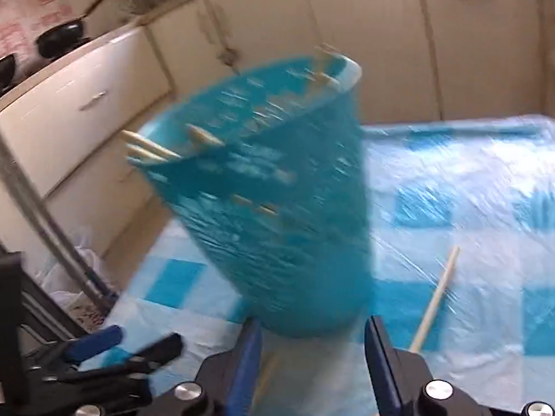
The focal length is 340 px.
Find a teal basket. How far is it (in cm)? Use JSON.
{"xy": [272, 203], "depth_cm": 14.9}
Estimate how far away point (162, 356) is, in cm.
19.6
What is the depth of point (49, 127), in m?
0.81
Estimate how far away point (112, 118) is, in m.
1.06
